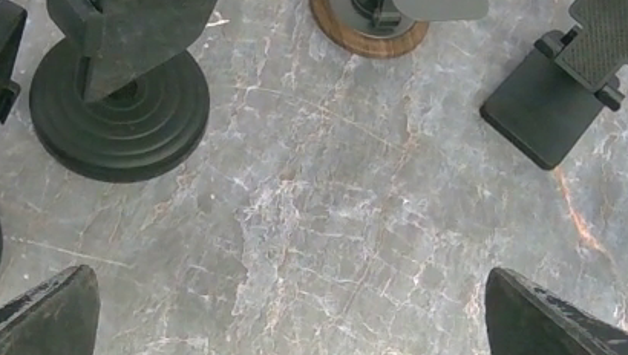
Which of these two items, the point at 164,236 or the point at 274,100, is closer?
the point at 164,236

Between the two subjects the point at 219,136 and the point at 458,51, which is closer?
the point at 219,136

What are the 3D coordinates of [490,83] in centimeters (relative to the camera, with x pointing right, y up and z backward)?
(13.5, 7.1, -51.1)

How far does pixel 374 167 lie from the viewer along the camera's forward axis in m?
0.46

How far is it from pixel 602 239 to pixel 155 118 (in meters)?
0.32

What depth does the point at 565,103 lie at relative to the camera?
1.665 feet

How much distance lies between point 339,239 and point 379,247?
2.7 centimetres

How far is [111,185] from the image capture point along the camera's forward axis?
1.341ft

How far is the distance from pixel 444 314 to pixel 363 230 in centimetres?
7.4

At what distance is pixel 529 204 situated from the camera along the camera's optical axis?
0.47 meters

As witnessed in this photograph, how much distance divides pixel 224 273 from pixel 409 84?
0.655 feet

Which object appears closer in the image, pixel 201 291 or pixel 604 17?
pixel 201 291

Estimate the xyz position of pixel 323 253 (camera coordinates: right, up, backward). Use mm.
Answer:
(6, -48, -420)

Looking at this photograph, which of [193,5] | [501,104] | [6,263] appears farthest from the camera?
[501,104]

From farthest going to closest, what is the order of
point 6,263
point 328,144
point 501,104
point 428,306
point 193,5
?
point 501,104 → point 328,144 → point 428,306 → point 6,263 → point 193,5

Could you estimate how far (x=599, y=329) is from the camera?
0.10m

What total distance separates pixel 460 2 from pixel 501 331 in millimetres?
326

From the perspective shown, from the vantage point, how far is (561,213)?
0.47 metres

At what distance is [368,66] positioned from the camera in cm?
49.1

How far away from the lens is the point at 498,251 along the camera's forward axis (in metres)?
0.45

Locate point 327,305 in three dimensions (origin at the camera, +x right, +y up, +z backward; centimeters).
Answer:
(0.8, -7.9, -40.6)

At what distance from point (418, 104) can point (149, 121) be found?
194 millimetres

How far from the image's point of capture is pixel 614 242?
0.47 meters
